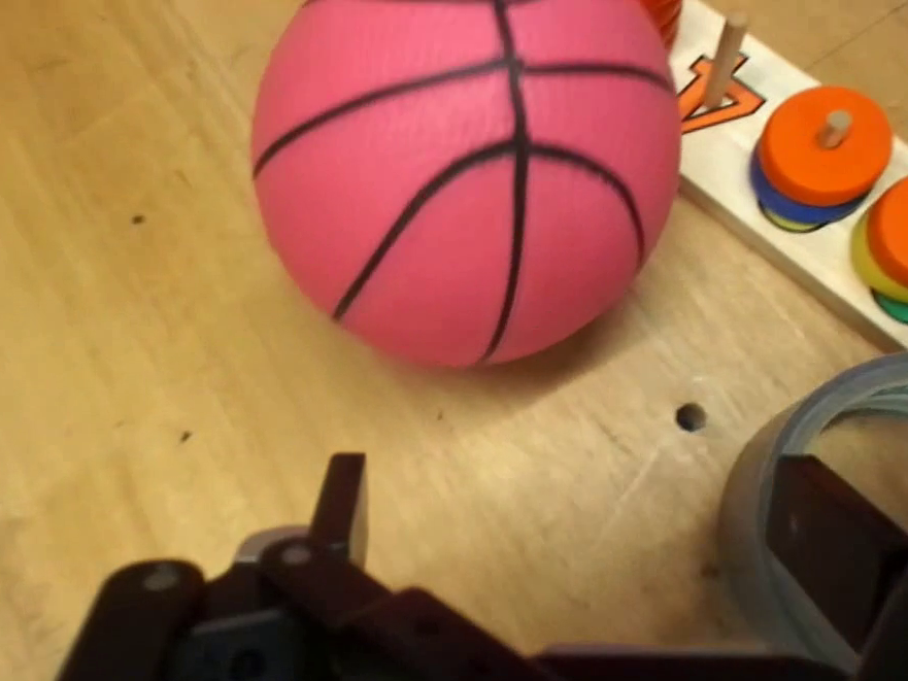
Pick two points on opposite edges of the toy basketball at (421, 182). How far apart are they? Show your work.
True size ≈ 10.8 cm
Edge pixels: (255, 182), (677, 182)
Size in pixels = 677 − 255 = 422 px
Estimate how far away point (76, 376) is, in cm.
29.2
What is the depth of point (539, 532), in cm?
24.8
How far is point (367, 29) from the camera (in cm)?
16.6
